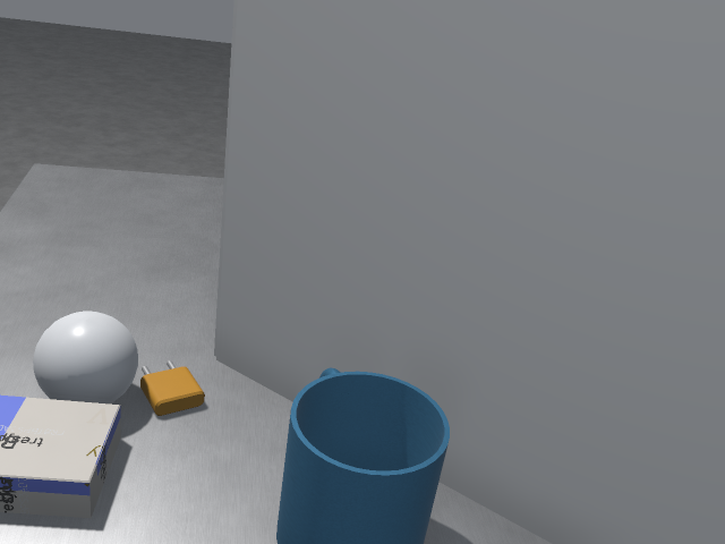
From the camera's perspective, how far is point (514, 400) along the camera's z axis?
43.6cm

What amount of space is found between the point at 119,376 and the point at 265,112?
0.20 m

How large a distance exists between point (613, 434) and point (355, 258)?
7.28 inches

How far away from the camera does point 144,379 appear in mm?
523

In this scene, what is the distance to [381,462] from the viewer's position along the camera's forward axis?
1.506ft

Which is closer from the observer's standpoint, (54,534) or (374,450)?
(54,534)

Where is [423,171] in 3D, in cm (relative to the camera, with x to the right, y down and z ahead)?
(3.5, -5.8, 42.1)

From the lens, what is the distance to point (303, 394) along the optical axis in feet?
1.33

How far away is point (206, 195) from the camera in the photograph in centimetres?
86.8

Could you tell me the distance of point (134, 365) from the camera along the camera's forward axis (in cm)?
49.5

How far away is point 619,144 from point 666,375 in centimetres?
12.3

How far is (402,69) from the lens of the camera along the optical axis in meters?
0.41

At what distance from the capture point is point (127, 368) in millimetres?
487

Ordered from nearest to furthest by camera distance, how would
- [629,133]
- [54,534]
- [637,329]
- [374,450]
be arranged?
[629,133] < [637,329] < [54,534] < [374,450]

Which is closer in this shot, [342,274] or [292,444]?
[292,444]

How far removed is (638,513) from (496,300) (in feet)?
0.47

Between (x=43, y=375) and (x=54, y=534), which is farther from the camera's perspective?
(x=43, y=375)

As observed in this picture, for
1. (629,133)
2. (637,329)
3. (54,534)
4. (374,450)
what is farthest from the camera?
(374,450)

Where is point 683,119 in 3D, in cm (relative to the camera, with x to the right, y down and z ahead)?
(14.8, -7.0, 33.8)

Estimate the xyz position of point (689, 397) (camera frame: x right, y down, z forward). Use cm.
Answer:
(16.8, 6.4, 37.7)

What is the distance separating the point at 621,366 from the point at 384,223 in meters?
0.16

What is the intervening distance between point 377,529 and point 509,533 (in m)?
0.12

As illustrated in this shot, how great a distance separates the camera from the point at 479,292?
0.43 metres
